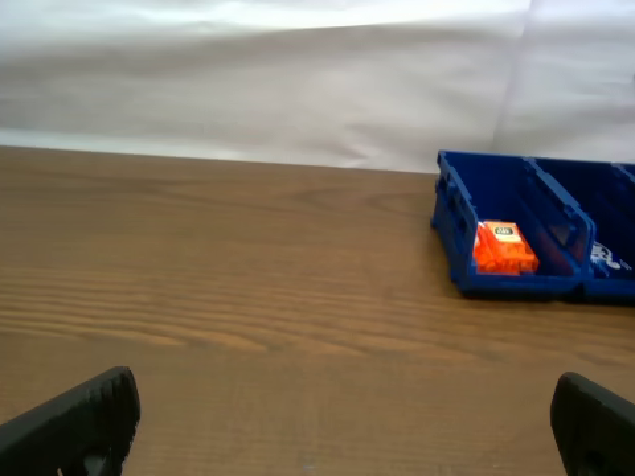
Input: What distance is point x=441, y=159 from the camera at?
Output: 43.1 cm
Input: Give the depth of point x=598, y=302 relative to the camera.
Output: 37.6 cm
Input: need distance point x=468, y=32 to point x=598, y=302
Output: 32.9 cm
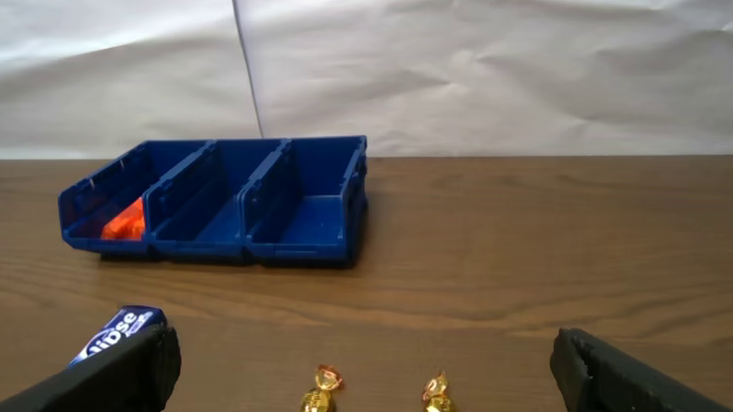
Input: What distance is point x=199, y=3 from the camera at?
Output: 52.8 cm
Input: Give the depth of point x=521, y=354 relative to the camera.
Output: 29.1 cm
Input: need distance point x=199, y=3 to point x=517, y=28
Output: 41.3 cm
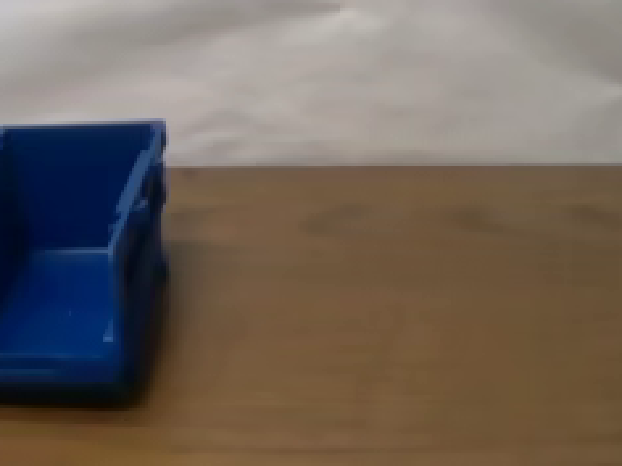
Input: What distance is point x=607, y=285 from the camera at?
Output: 48.3 cm
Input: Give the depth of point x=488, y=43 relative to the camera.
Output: 57.9 cm
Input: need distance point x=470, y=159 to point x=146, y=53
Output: 23.1 cm
